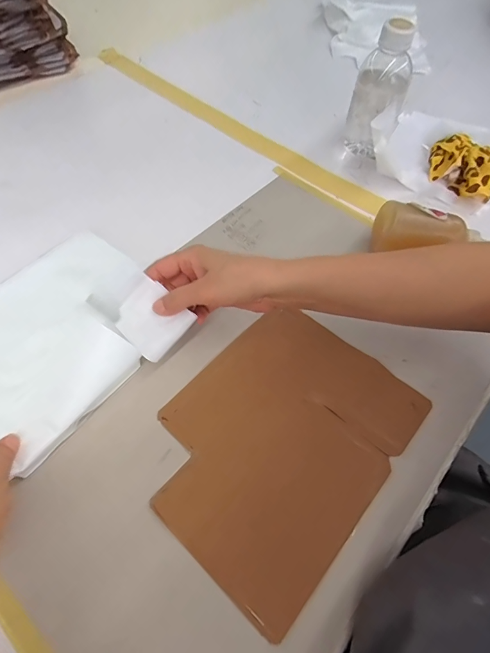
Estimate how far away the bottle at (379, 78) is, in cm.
50.6
